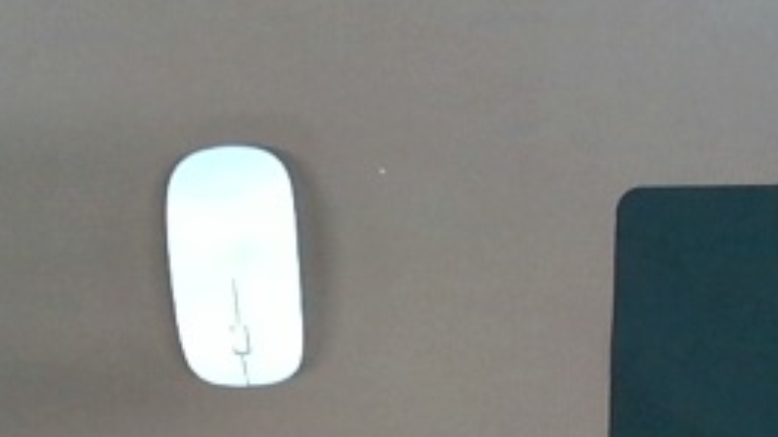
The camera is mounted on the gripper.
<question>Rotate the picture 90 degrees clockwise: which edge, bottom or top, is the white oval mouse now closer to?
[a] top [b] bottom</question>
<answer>a</answer>
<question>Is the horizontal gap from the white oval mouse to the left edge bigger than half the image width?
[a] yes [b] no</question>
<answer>b</answer>
